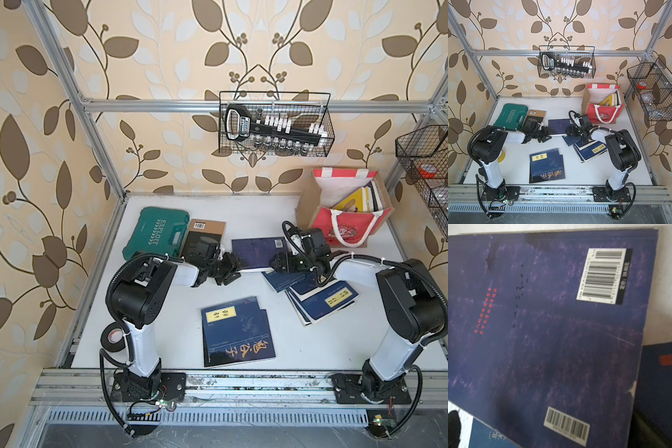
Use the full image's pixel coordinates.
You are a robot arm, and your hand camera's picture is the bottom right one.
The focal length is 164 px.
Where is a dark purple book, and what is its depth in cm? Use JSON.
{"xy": [529, 335], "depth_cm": 12.0}
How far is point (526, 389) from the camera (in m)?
0.11
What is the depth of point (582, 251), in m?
0.12
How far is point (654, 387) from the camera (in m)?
0.10
